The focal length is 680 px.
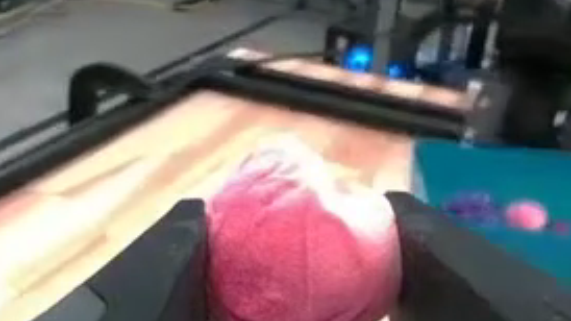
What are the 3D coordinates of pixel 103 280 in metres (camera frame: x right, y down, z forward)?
(-0.021, 0.013, 0.075)

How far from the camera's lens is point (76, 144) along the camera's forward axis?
1.953 feet

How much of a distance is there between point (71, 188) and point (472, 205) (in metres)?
0.309

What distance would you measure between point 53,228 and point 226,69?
1.238 feet

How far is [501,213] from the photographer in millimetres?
525

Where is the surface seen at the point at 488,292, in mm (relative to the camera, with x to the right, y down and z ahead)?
(21, 14, 75)

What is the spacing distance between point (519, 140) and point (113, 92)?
416 mm

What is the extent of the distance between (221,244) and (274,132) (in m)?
0.604

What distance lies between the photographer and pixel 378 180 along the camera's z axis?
0.623 meters

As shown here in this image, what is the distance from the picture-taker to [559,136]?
674mm

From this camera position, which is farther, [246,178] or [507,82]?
[507,82]

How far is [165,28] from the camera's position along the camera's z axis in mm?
4043

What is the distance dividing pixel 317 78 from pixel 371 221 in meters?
0.742

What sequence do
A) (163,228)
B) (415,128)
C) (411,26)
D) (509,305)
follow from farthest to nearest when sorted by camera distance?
(411,26)
(415,128)
(163,228)
(509,305)

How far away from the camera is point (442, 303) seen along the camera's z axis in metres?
0.083

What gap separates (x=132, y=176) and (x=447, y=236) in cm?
50.8

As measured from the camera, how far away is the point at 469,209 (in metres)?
0.491

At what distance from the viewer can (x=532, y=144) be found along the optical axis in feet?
2.219

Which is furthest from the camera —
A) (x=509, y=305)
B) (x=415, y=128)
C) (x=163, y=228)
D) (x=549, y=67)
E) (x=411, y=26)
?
(x=411, y=26)

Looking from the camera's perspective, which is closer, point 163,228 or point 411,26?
point 163,228

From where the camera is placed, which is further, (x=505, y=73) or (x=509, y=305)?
(x=505, y=73)

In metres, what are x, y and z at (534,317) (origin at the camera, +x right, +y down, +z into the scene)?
(0.024, 0.015, 0.069)

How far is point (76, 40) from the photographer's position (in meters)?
3.657
